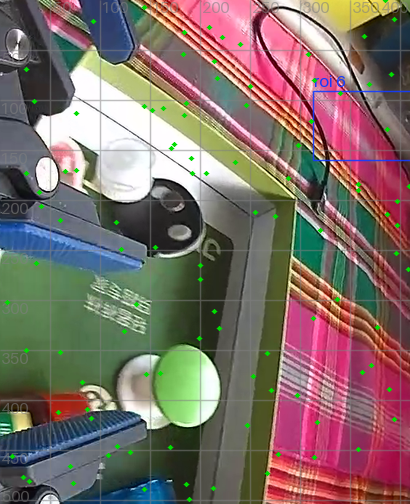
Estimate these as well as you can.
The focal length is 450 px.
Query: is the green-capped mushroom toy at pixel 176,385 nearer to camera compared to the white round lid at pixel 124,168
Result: Yes.
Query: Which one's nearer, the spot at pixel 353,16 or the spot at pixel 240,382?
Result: I'd say the spot at pixel 240,382.
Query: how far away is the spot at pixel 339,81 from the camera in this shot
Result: Its depth is about 45.7 centimeters.
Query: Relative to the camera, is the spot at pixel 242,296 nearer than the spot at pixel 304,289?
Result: Yes.
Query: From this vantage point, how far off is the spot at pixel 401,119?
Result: 57.2 centimeters.
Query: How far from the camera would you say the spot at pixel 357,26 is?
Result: Roughly 57.9 centimeters.
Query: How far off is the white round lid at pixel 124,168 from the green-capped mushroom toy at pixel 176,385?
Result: My estimate is 9.9 centimeters.
